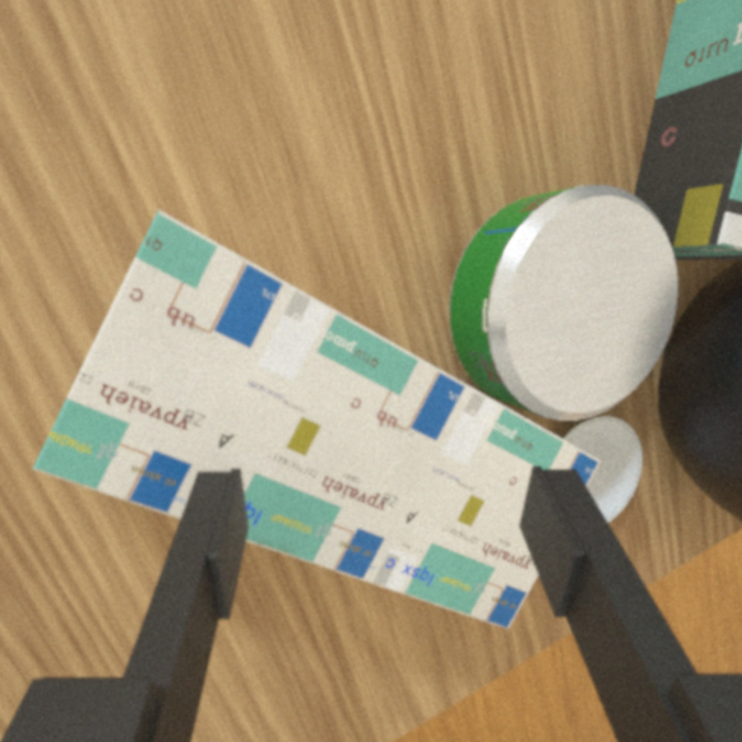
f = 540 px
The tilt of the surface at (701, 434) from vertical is 12°.
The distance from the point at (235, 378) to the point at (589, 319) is 5.1 inches.
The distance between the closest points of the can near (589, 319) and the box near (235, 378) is 0.2 inches.
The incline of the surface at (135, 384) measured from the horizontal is 0°.
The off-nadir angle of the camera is 25°.
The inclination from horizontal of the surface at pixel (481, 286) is 90°.
